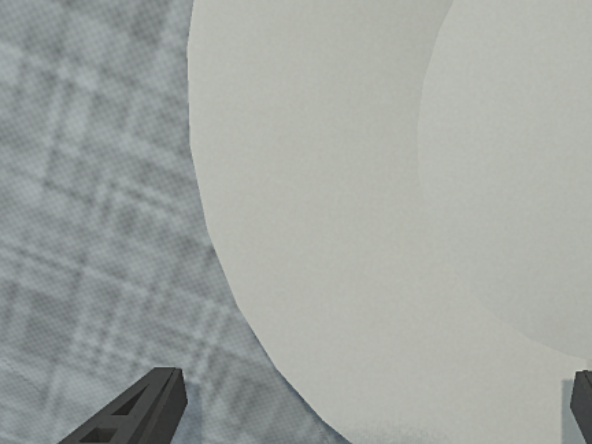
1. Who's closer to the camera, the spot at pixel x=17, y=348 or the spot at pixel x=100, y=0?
the spot at pixel x=100, y=0
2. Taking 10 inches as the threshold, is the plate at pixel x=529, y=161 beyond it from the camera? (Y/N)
N
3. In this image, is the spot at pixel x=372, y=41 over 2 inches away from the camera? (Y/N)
Y
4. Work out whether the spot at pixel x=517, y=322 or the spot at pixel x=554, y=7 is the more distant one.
the spot at pixel x=517, y=322
